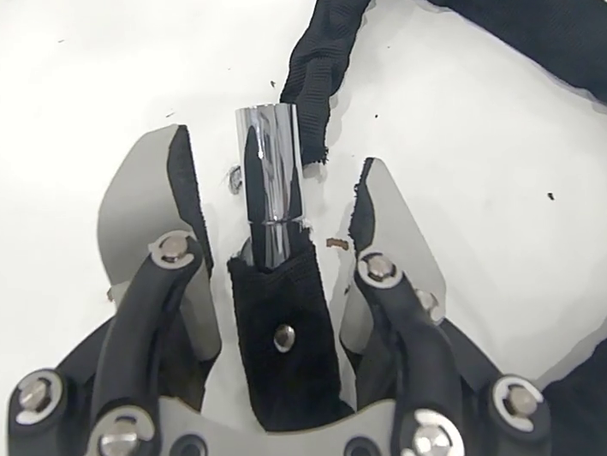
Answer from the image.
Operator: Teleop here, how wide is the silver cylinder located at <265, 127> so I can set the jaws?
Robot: approximately 0.7 inches
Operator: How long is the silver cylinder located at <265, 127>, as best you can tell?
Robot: approximately 1.8 inches
